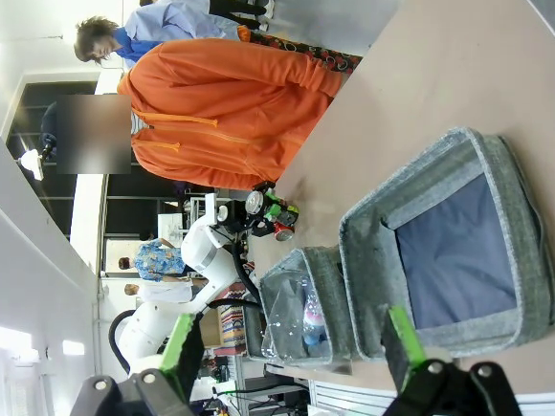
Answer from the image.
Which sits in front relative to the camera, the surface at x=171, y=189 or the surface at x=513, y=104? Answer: The surface at x=513, y=104.
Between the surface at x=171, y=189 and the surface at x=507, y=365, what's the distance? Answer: 608.5 cm.
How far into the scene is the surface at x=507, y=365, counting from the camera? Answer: 30.2 cm.
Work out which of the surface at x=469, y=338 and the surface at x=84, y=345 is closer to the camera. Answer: The surface at x=469, y=338.
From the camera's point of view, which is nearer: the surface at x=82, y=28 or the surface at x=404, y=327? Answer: The surface at x=404, y=327.
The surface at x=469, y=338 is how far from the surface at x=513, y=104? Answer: 28.4 cm.
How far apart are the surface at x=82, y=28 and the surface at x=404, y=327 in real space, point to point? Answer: 213.7 cm.
